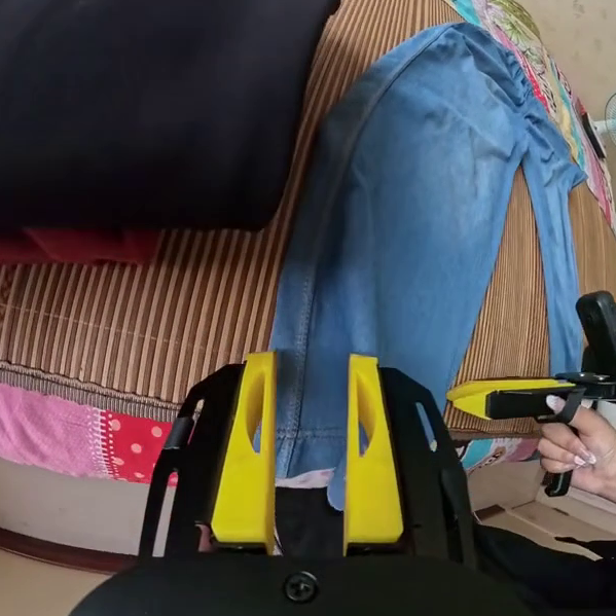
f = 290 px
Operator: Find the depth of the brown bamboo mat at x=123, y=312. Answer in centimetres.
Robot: About 22.1 cm.
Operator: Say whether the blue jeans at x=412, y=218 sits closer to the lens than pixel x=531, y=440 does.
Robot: Yes.
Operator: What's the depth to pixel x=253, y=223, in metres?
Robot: About 0.143 m.
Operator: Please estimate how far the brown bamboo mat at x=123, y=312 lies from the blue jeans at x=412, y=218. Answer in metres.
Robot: About 0.299 m.
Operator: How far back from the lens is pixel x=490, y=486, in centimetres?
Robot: About 143.9 cm.
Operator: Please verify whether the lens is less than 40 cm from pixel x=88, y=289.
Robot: Yes.
